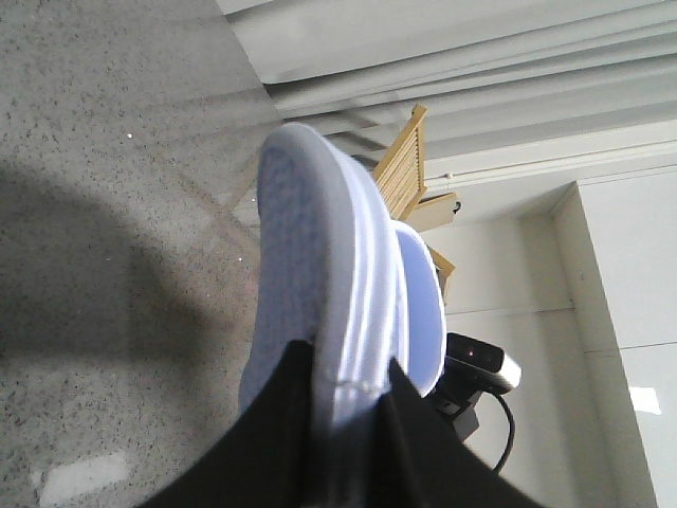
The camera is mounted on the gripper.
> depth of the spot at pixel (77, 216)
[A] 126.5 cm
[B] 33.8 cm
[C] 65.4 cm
B
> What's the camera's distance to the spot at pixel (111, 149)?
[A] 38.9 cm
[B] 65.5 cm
A
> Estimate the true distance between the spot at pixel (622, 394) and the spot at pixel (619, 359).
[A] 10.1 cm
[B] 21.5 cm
A
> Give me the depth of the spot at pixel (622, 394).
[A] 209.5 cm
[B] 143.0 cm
B
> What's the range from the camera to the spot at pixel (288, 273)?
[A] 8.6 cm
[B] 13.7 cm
B
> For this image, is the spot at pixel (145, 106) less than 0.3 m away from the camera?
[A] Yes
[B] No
B
